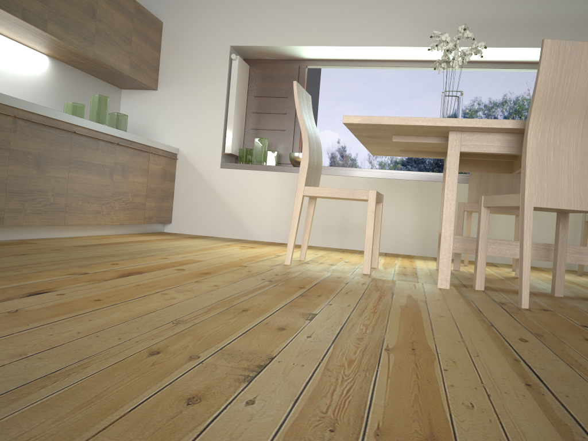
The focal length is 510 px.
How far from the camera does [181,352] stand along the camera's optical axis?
1018mm

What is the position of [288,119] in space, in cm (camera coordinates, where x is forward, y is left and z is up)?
(498, 5, 84)

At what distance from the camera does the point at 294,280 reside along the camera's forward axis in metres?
2.20

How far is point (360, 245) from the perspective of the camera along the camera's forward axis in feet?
14.5

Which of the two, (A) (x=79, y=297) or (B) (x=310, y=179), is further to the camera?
(B) (x=310, y=179)

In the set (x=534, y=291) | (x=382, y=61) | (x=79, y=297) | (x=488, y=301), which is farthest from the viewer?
(x=382, y=61)

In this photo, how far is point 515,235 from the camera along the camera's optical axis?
3.51 m

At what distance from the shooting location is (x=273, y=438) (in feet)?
2.19

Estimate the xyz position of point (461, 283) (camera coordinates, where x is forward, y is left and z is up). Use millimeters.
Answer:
(2572, -846, -395)

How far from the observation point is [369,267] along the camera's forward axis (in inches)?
104

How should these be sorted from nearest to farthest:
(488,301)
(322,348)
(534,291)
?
(322,348) → (488,301) → (534,291)

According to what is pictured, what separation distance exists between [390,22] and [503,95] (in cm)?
123

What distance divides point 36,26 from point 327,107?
103 inches

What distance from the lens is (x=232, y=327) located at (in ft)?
4.15

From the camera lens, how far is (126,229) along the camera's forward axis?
4169mm

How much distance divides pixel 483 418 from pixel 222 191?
4.07m

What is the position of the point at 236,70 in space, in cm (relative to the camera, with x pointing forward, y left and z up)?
(474, 54, 126)

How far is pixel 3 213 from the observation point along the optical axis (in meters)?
2.80

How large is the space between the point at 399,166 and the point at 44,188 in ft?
10.0

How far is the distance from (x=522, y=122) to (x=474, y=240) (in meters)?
0.80

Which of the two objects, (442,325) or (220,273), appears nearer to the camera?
(442,325)

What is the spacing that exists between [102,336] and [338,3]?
13.5 ft

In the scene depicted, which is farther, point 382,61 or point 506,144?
point 382,61
